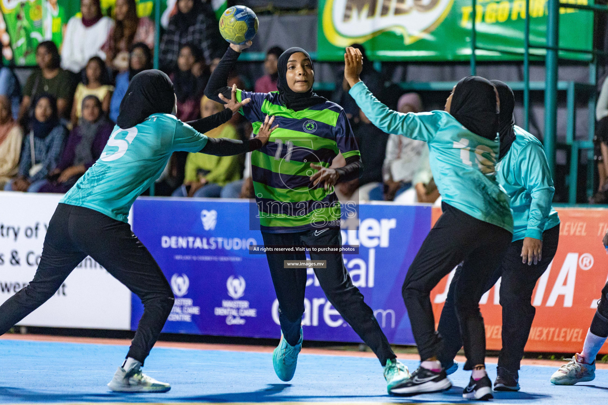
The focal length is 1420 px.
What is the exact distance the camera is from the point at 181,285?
14586 mm

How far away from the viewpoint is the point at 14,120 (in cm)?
2019

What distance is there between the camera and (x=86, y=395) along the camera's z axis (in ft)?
28.8

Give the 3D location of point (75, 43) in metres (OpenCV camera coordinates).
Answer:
(-3.31, -2.30, 20.52)

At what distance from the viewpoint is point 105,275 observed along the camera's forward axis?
48.3 ft

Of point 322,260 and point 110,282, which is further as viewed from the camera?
point 110,282

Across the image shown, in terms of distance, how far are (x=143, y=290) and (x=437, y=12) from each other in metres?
9.64

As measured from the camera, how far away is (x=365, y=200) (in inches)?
633

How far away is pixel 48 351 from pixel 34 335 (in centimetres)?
206

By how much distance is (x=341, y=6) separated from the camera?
18516mm

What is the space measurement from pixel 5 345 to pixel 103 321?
1.49 meters

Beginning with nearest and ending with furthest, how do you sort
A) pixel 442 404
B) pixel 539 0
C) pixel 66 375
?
1. pixel 442 404
2. pixel 66 375
3. pixel 539 0

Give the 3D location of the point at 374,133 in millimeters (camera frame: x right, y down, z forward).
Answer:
(841, -822, 16891)

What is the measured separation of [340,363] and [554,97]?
3931 millimetres

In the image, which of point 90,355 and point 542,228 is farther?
point 90,355

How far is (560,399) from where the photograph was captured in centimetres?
916

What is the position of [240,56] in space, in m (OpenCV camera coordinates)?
(-0.92, -2.14, 20.73)

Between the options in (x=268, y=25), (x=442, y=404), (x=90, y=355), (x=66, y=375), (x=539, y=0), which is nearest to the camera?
(x=442, y=404)

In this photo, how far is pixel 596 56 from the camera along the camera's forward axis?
17422mm

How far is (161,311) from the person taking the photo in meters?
9.01

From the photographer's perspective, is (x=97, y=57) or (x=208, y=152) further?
(x=97, y=57)

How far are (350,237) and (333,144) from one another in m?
4.52

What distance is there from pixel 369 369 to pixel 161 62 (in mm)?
8461
